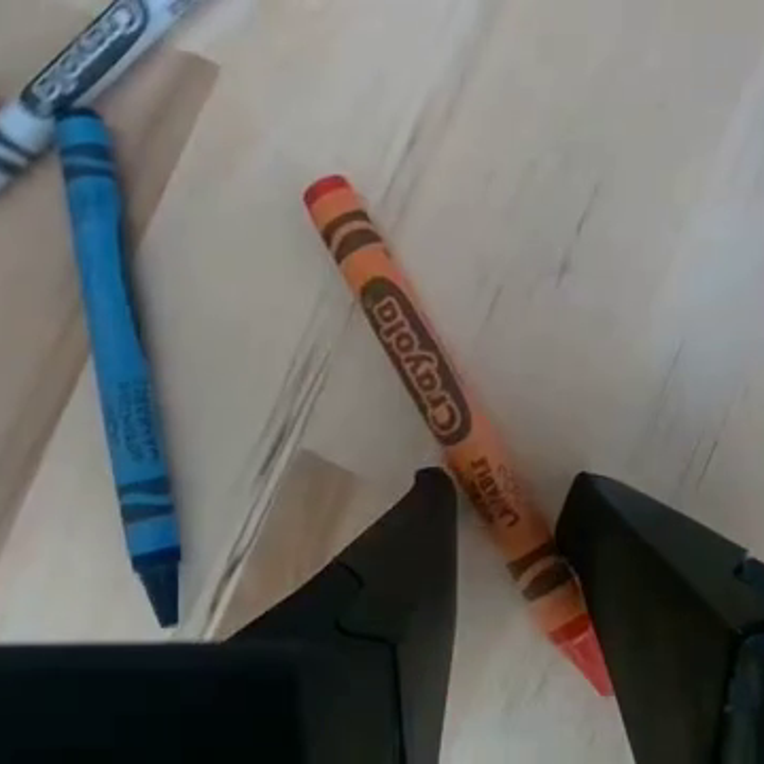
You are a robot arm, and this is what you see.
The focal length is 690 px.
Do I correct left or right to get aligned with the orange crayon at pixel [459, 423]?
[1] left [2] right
1
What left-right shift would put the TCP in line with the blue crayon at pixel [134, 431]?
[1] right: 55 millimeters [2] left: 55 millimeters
2
